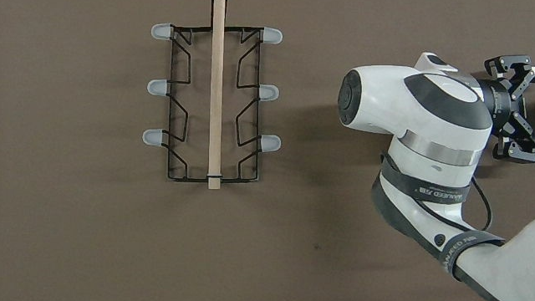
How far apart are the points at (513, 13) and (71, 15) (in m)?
0.676
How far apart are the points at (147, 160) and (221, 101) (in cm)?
21.8
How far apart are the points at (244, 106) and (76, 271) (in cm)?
34.4
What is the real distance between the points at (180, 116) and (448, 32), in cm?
42.9
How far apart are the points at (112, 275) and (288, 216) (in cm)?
27.1
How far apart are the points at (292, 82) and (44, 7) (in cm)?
39.6
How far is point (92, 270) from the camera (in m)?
0.832
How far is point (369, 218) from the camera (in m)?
0.842
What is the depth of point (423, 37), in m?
0.873
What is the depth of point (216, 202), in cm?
84.3
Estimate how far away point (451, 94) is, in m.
0.629
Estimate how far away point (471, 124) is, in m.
0.607
